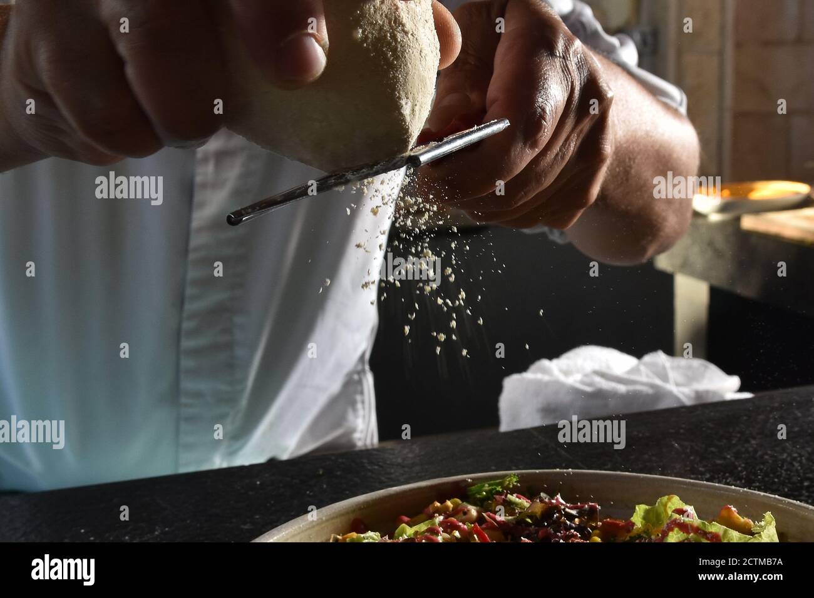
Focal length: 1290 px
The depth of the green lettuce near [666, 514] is 70.8 centimeters.
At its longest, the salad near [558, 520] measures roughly 24.3 centimeters.
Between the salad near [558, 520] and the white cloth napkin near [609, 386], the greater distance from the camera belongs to the white cloth napkin.
